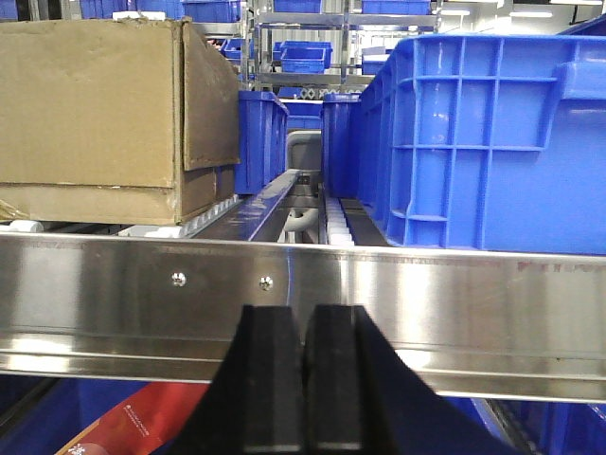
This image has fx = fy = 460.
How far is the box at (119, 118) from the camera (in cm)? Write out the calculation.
True size ~ 19.1 cm
Edges: (119, 22), (119, 223)
Size in pixels = 223 - 22 = 201 px
Distance from the camera = focal length * true size / size in pixels = 460 * 19.1 / 201 = 43.7 cm
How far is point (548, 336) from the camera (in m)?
0.310
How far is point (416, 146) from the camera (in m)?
0.354
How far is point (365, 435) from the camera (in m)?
0.076
